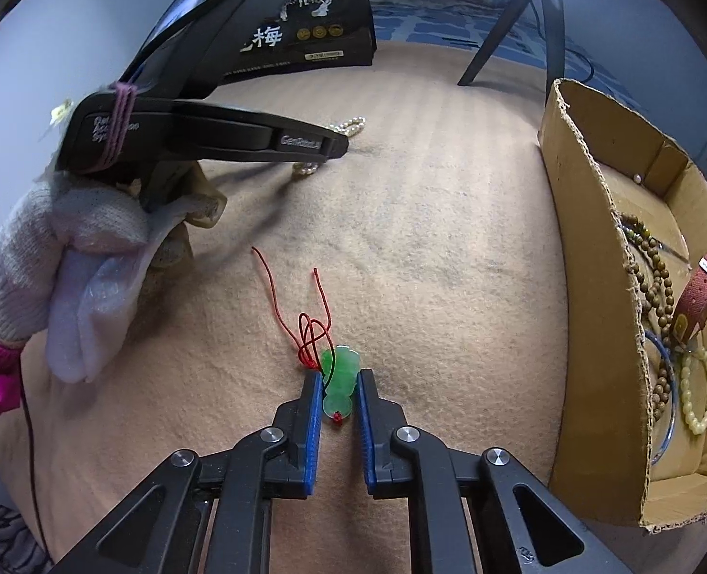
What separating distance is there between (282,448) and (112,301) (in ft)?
0.33

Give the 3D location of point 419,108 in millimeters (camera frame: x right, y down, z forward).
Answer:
(60, -158, 220)

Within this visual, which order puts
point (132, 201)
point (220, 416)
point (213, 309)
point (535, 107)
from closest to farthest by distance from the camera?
1. point (132, 201)
2. point (220, 416)
3. point (213, 309)
4. point (535, 107)

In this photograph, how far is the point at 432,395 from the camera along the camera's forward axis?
0.12 m

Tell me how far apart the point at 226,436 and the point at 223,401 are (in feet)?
0.06

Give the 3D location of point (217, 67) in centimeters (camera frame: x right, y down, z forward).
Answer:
(-4.6, -7.8, 7.4)

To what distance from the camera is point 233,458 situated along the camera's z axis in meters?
0.06

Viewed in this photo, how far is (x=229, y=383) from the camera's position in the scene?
125 millimetres

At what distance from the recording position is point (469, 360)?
0.391 ft

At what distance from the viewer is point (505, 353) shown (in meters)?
0.12

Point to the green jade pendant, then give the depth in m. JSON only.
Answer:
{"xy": [340, 373], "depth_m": 0.121}

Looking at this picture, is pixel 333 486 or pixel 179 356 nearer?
pixel 333 486

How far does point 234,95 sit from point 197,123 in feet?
0.97

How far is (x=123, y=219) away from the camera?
0.09 metres

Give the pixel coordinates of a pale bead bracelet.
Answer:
[700, 391]

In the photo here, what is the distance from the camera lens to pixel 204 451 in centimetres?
11.0

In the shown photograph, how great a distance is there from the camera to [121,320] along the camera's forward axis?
0.352 ft

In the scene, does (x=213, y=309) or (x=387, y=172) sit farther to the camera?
(x=387, y=172)

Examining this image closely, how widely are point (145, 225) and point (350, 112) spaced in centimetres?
19.6

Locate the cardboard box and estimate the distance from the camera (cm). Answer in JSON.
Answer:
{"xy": [584, 252], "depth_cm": 10.5}

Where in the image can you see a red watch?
(696, 296)
